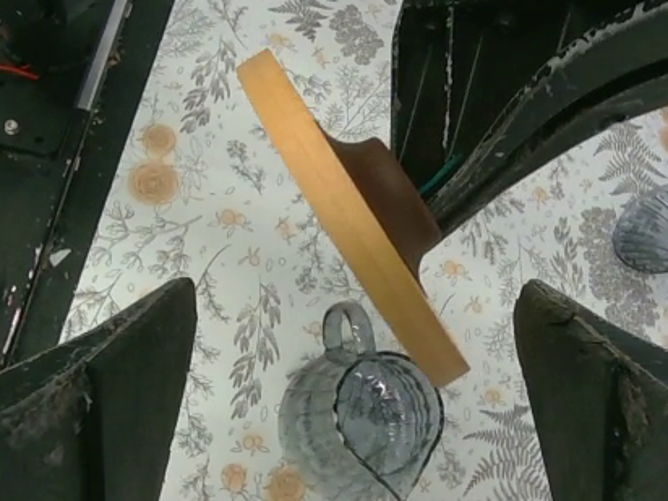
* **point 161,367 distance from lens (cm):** 13
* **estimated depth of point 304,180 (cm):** 15
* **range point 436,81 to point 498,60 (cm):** 2
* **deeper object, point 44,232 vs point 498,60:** point 44,232
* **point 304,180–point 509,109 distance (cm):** 6
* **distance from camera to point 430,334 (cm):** 16
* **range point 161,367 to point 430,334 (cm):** 7
